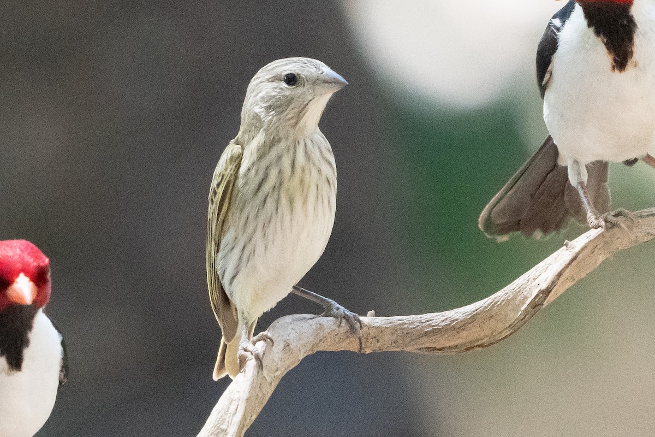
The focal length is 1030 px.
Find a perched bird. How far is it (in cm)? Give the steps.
Pixel: (272, 202)
Opposite edges: (235, 375), (301, 58)
Apparent span = sqrt((301 - 235)^2 + (375 - 58)^2) = 324 px
Actual span ≈ 11.4 cm
Depth = focal length * actual span / apparent span = 1030 * 11.4 / 324 = 36.2 cm
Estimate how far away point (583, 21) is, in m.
0.37
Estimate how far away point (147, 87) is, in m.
0.43
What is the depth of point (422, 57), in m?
0.43
